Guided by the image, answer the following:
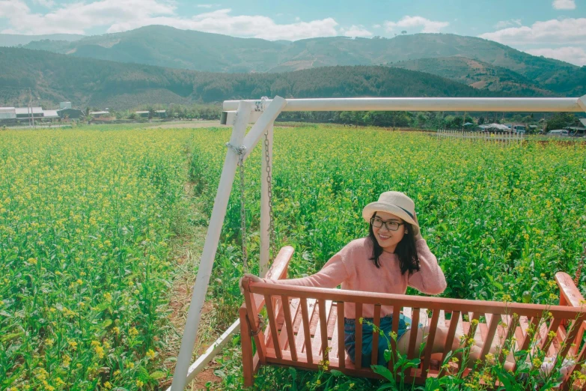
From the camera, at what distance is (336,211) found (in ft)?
18.7

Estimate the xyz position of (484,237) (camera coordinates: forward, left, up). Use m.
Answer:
(5.12, -2.45, -0.54)

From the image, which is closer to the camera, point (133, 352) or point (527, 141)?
point (133, 352)

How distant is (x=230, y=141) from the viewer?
2678 millimetres

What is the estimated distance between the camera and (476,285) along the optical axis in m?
3.98

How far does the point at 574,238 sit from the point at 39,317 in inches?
222

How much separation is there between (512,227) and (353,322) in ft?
11.8

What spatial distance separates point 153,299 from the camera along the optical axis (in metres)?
3.62

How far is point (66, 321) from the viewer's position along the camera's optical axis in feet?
10.3

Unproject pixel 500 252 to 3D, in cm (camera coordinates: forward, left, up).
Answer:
(467, -242, -66)

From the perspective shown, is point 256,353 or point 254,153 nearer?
point 256,353

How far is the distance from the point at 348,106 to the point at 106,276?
112 inches

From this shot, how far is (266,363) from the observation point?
8.93ft

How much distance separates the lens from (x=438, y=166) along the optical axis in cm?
1052

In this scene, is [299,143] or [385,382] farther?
[299,143]

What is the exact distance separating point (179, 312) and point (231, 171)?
89.6 inches

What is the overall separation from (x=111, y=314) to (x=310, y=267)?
227 cm

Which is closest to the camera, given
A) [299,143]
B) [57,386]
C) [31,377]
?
[57,386]

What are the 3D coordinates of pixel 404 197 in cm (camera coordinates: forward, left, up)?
(263, -73, -1)

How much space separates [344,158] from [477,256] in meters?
7.75

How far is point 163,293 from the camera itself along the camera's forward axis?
14.7 ft

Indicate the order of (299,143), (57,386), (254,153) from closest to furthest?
(57,386)
(254,153)
(299,143)

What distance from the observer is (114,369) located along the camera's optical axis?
3035 millimetres
